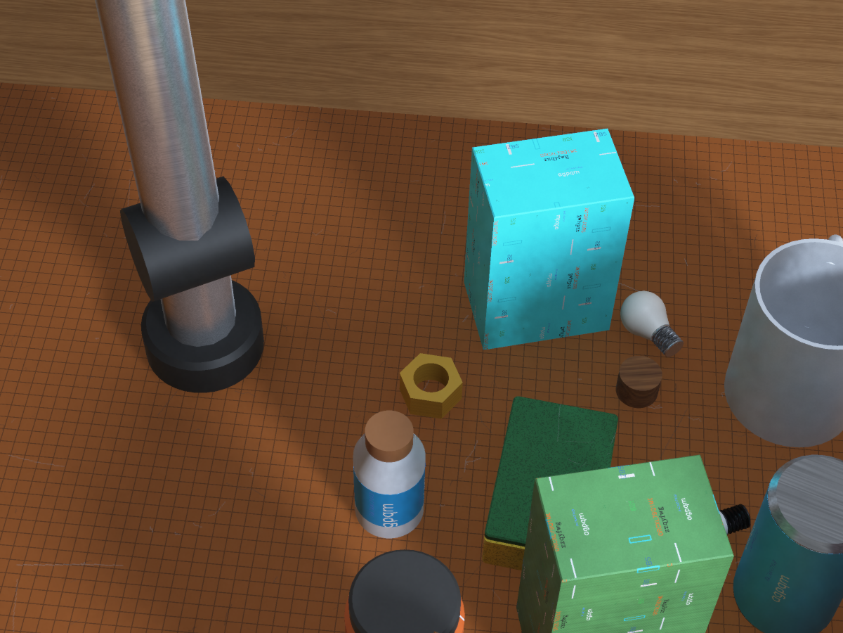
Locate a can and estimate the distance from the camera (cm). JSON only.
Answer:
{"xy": [795, 550], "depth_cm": 87.5}

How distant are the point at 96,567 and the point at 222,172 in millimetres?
350

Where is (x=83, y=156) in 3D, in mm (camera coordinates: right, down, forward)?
(-267, -127, 1202)

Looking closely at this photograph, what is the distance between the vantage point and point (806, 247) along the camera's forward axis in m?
1.01

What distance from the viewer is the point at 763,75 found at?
91.71 inches

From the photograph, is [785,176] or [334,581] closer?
[334,581]

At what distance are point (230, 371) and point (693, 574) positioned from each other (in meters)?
0.38

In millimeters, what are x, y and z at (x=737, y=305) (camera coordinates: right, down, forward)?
(234, -8, 1122)

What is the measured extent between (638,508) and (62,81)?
1.67m

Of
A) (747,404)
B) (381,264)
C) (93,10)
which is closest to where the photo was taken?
(747,404)

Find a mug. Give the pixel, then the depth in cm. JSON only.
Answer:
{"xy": [785, 366], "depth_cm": 98.4}

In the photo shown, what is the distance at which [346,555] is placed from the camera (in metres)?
0.99

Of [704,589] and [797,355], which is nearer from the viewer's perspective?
[704,589]

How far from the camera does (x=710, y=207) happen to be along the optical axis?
1.18 meters

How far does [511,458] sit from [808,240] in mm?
246

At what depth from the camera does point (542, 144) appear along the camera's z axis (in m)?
1.02

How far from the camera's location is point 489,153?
3.317 feet

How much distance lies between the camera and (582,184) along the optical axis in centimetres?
99.6

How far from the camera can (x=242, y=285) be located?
3.560 feet
